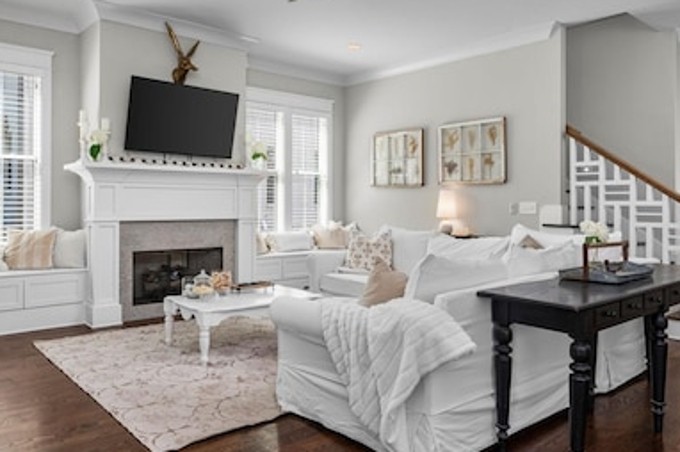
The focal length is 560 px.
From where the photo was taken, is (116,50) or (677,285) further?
(116,50)

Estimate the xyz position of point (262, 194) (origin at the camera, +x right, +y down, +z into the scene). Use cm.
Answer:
(-104, -42, 732)

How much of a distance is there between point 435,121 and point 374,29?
5.17 feet

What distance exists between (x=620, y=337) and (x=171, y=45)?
4.66 metres

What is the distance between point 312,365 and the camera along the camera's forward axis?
3081mm

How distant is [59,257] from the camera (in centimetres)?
515

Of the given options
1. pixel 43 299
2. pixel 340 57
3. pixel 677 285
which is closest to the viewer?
pixel 677 285

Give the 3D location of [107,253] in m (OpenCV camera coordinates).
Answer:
(-2.23, 0.26, 5.16)

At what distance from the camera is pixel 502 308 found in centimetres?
275

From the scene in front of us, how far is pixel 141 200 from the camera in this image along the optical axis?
17.7 ft

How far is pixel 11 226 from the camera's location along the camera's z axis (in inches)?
201

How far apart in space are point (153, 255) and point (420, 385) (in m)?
3.79

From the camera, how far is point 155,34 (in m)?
5.45

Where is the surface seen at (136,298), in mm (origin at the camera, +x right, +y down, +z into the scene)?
(-2051, 722, 5465)

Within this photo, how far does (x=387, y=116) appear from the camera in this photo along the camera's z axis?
7.67 meters

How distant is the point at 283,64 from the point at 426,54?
6.00ft

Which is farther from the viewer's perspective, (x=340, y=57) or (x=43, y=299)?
(x=340, y=57)

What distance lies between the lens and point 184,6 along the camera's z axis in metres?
5.12

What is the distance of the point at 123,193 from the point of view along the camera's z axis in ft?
17.2

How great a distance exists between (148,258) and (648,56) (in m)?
5.68

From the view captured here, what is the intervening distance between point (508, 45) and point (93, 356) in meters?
5.21

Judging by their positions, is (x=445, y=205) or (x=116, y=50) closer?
(x=116, y=50)

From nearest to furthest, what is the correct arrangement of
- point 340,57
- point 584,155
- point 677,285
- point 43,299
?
point 677,285, point 43,299, point 584,155, point 340,57
